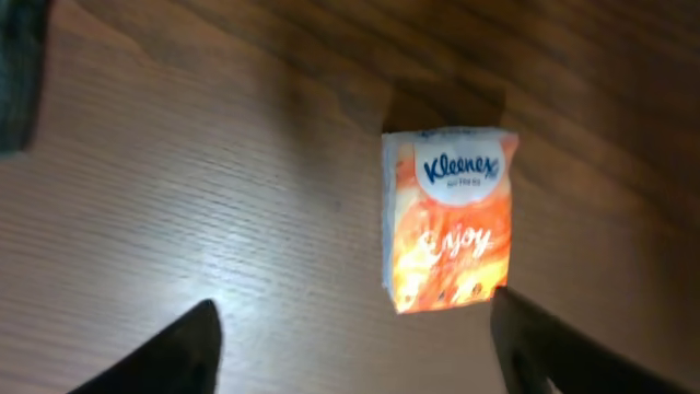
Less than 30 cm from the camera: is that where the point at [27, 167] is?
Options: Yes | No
Yes
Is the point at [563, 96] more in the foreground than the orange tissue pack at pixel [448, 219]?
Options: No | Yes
No
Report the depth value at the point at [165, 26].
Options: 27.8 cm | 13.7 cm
13.7 cm
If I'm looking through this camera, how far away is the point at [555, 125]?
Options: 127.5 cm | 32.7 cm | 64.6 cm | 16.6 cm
16.6 cm
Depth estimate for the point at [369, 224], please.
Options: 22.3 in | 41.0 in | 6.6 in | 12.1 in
6.6 in
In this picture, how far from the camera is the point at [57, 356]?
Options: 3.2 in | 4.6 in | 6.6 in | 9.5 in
6.6 in
